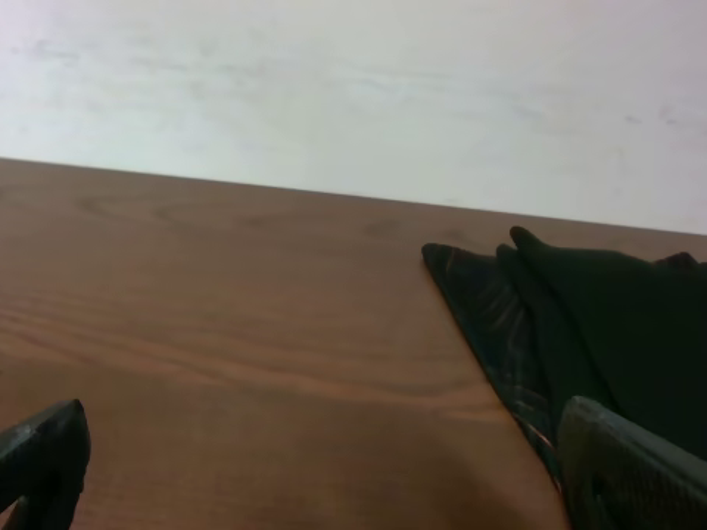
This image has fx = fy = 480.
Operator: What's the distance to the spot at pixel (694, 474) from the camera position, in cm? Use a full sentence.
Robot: In this image, the depth of the spot at pixel (694, 474) is roughly 7.0 centimetres.
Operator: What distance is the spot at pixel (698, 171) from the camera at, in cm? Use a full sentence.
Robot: The distance from the camera to the spot at pixel (698, 171) is 55.8 centimetres.
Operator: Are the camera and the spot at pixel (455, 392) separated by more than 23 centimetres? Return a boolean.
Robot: true
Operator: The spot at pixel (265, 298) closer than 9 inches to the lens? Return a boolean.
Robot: false
